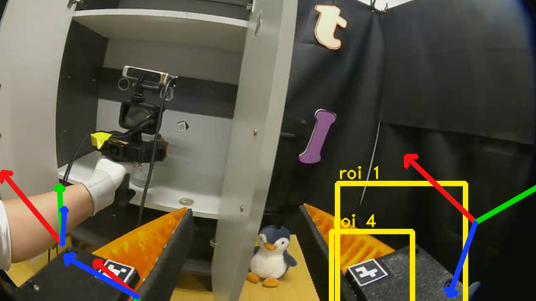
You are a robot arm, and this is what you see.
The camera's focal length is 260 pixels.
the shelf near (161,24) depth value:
0.403 m
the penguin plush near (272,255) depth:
0.714 m
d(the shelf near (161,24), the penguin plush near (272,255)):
0.738 m
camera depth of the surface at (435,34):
0.903 m
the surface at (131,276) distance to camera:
0.070 m
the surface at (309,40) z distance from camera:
1.108 m
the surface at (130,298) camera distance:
0.065 m
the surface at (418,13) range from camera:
0.973 m
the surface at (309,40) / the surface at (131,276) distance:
1.248 m
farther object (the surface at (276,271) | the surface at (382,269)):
the surface at (276,271)
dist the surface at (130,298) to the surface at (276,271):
0.756 m
